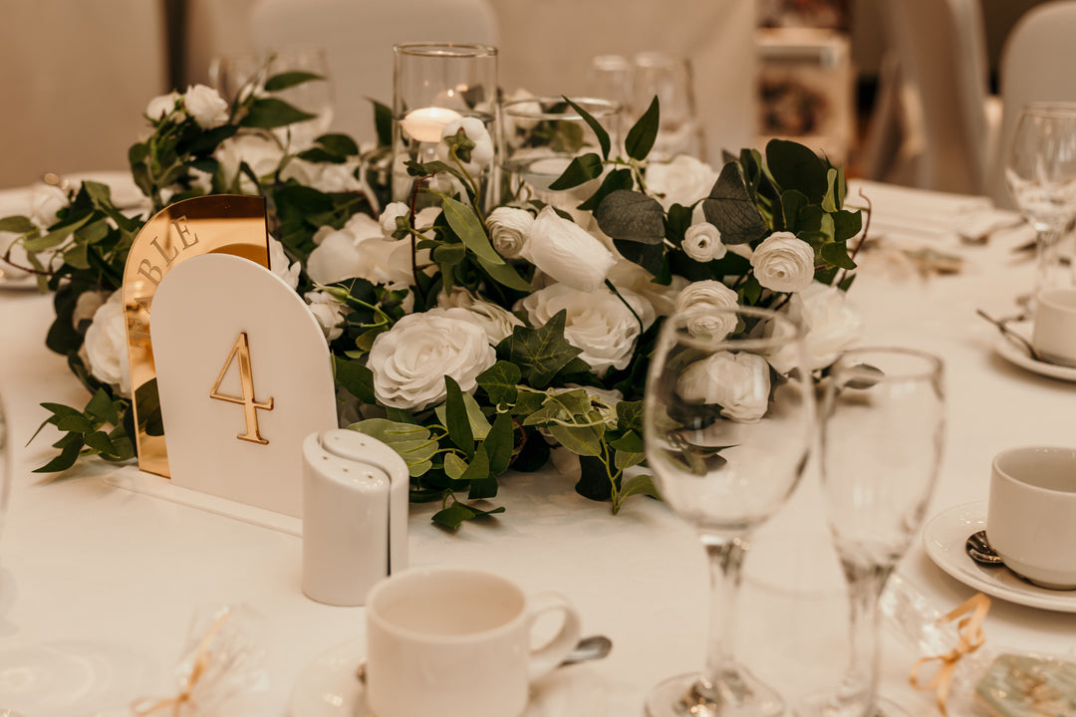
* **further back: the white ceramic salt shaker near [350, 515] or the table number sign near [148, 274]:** the table number sign
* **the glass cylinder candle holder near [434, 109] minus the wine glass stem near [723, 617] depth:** 12.1 in
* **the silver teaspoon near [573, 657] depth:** 30.1 in
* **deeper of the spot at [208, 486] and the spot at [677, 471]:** the spot at [208, 486]
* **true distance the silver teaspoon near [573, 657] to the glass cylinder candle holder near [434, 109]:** 16.7 in
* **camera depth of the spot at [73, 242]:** 44.2 in
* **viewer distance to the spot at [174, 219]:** 38.3 in
